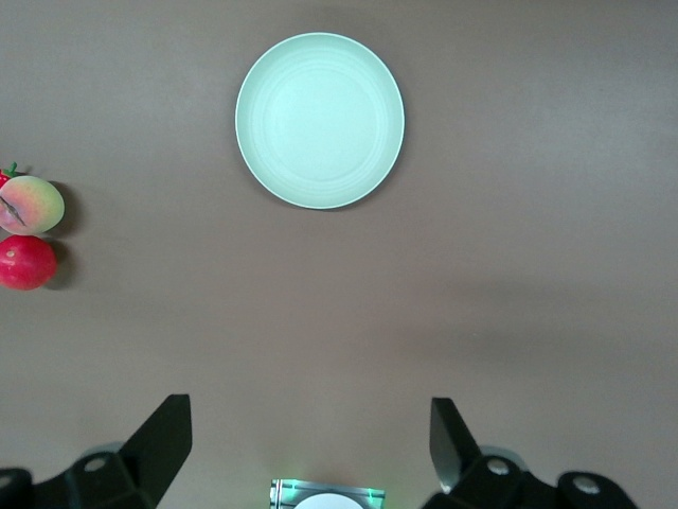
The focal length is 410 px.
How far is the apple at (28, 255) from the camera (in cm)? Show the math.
Actual size ≈ 7.7 cm
Edges: (28, 235), (28, 290)
Size in the image = 290 - 235 = 55 px
Depth = focal length × actual size / size in the image = 410 × 7.7 / 55 = 57.4 cm
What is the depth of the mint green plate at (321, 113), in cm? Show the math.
Actual size ≈ 22.6 cm
Edges: (319, 33), (319, 208)
Size in the image = 208 - 33 = 175 px
Depth = focal length × actual size / size in the image = 410 × 22.6 / 175 = 52.9 cm
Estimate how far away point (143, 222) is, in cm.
60.8
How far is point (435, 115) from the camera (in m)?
0.562
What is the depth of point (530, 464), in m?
0.670
